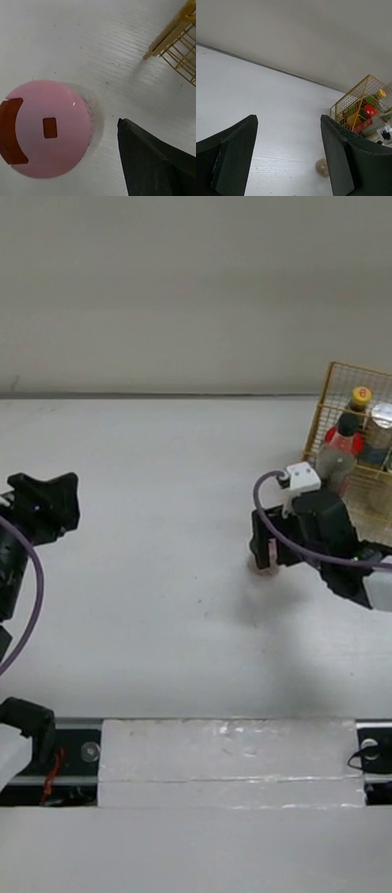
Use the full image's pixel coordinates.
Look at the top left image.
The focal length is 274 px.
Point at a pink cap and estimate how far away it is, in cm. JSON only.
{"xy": [45, 128], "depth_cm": 12.5}
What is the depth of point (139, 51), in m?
0.23
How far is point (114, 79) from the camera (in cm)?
23.1
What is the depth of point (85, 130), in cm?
12.4
